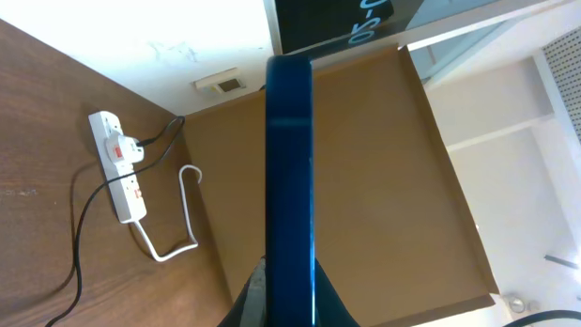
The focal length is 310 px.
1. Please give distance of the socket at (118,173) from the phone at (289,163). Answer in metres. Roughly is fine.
about 0.6m
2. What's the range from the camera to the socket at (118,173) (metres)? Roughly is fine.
about 0.5m
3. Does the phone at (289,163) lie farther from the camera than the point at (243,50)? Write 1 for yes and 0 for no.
0
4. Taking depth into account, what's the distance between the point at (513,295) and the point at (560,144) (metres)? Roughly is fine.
about 1.1m
